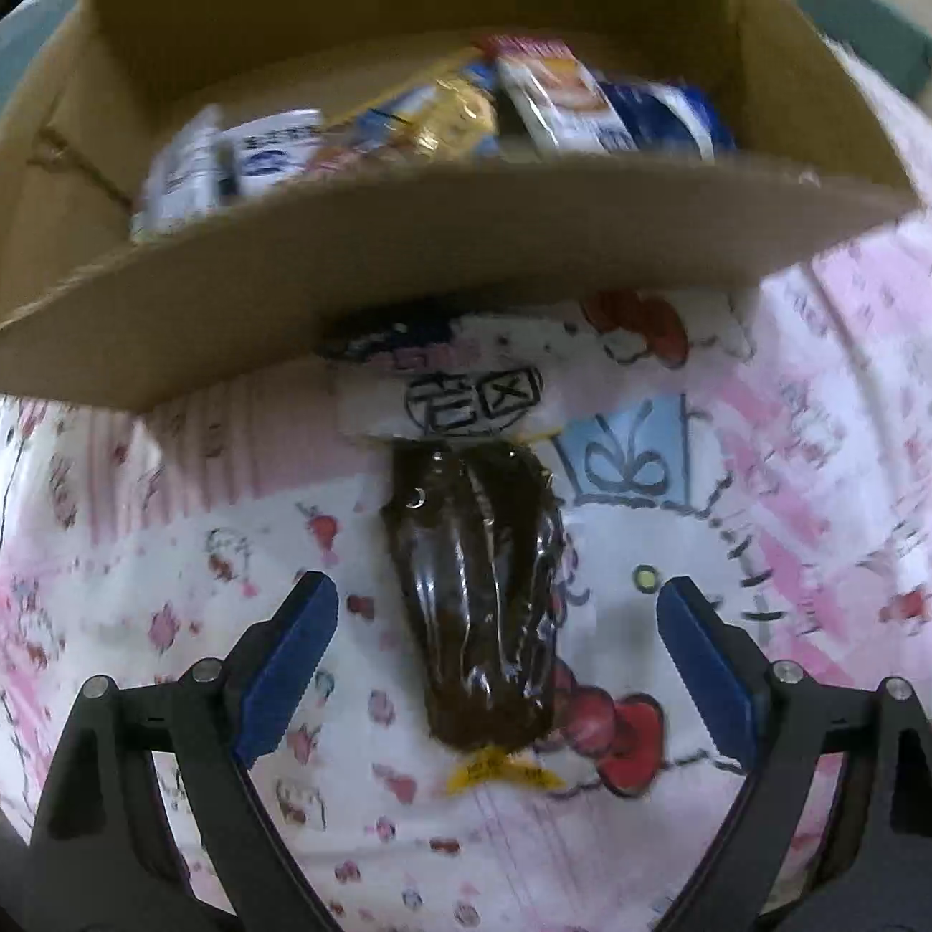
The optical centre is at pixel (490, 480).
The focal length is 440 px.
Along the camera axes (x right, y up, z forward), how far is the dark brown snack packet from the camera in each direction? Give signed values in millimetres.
(-7, -16, 120)
